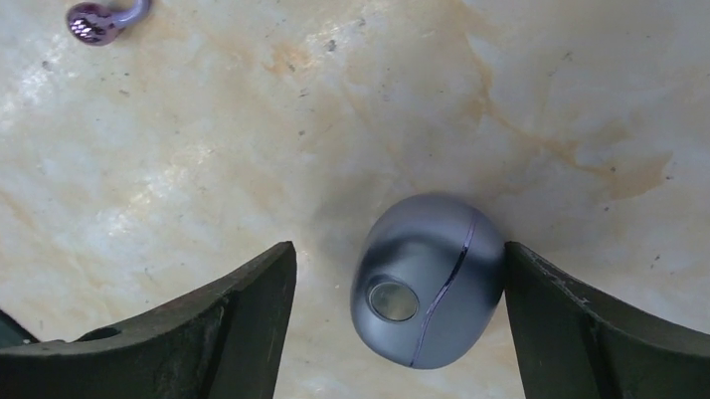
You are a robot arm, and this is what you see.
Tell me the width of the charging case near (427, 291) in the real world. About 4.4 centimetres.
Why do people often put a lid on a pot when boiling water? A lid traps heat, so the water comes to a boil faster.
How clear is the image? It's somewhat soft and a little blurry, though the main shapes are easy to make out.
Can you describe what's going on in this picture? Two dark gripper fingers reach in from the bottom of the view, on either side of a smooth, rounded grey case with a seam and a small circle on it. The case rests on a cream, marble-like surface with tan veins and dark specks. A small shiny purplish object sits near the top left corner.
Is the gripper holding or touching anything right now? It seems to be touching a rounded grey case
